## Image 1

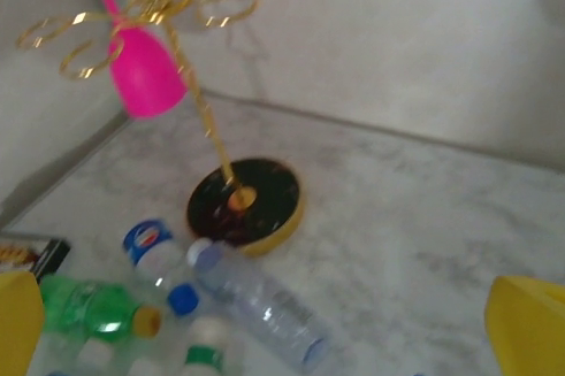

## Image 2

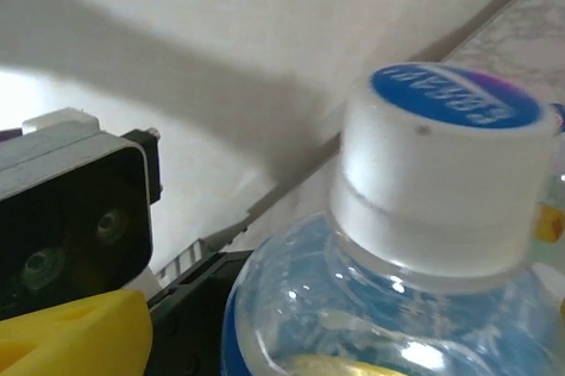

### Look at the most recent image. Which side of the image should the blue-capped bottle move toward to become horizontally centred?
left

